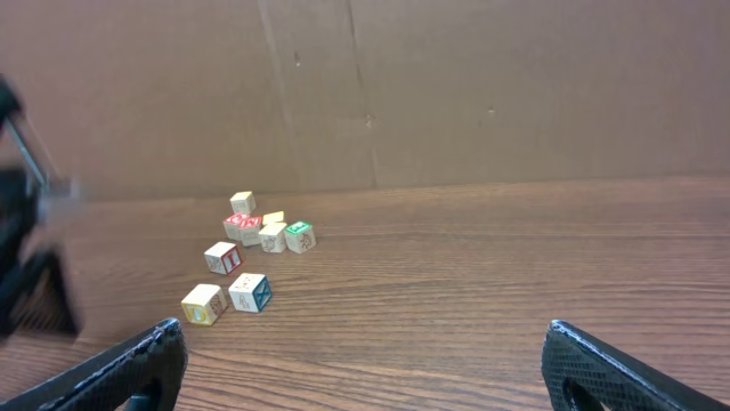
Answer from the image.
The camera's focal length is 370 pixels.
To centre the block at (203, 303), which direction would be productive to pan, left or right?

Left

To reach the block at (203, 303) from the image centre, should the gripper move away from or towards the image's left edge?

Towards

